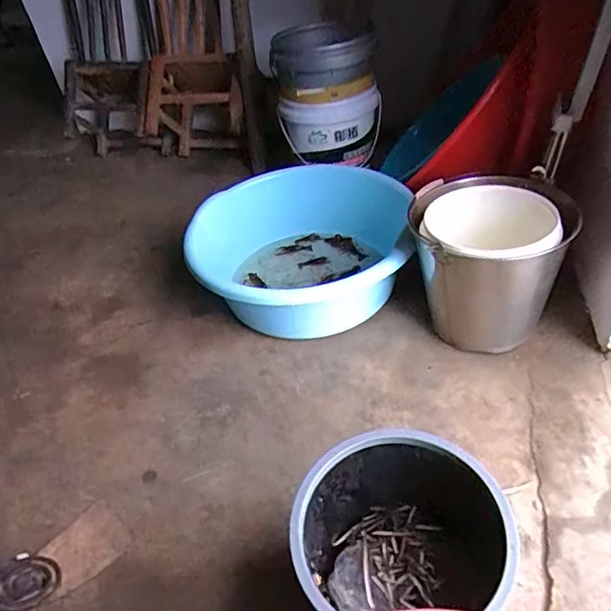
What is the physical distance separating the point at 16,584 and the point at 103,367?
47.8 cm

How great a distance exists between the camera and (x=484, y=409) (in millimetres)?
1004

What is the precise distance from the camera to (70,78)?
1572 mm

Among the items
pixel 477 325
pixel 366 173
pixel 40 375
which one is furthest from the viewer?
pixel 366 173

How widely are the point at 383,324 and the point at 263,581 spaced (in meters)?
0.612

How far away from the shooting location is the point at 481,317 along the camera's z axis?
1020mm

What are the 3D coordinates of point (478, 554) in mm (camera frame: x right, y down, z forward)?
(262, 378, 768)

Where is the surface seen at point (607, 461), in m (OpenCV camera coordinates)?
(0.521, 0.269, 0.871)

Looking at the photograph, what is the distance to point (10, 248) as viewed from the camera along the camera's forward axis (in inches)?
60.22

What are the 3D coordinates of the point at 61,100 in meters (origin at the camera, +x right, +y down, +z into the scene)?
(-0.749, -0.629, 1.553)

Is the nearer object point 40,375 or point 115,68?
point 40,375

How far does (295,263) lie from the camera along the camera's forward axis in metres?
1.388

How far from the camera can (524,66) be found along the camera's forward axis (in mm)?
1098

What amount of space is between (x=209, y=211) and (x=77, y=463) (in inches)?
26.52

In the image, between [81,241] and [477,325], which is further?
[81,241]

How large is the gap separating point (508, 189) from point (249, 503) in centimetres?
82.0

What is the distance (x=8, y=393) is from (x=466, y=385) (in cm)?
99.5

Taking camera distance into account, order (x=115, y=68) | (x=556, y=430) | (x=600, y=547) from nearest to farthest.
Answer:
(x=600, y=547) < (x=556, y=430) < (x=115, y=68)

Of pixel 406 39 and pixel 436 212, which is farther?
pixel 406 39

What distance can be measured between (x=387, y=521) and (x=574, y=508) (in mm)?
321

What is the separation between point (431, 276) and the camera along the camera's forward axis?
103.2 cm

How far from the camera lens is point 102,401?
1100 mm

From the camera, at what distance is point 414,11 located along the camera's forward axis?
1.370 metres
